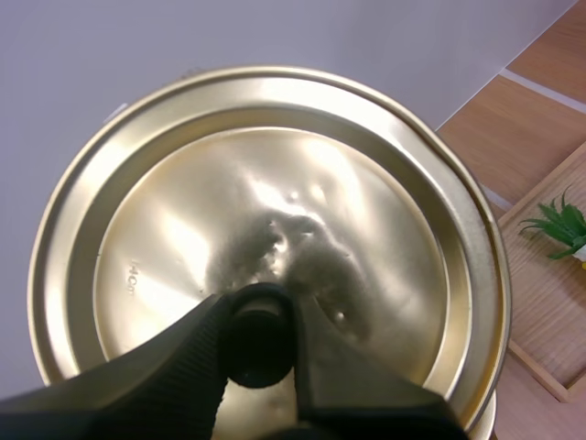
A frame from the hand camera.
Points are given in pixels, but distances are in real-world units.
How far do you reckon point [344, 261] is from point [133, 130]? Reply in plain English.
My estimate is 10.0 centimeters.

Compute the depth of point [132, 243] in camera coordinates. Reply in plain English.
Looks like 15.1 centimeters.

How much farther from the camera is point [537, 257] than point [344, 45]? Reply in plain English.
By about 10.5 centimeters.

How far into the scene is point [133, 130], counting from the camera? Reply in plain English.
Close to 14.2 centimeters.

Is point [493, 54] at a shallower depth than point [124, 293]? Write 1 for yes and 0 for no.
0

What is the direct line distance between point [132, 243] and point [537, 257]? Reply in plain English.
Best guess: 41.3 centimeters.

Does point [344, 261] fall at a range of less than 30 centimeters from the camera? Write 1 for yes and 0 for no.
1

Calculate the distance from point [124, 293] to point [344, 45]. Reply in plain English.
They're about 24.6 centimeters apart.

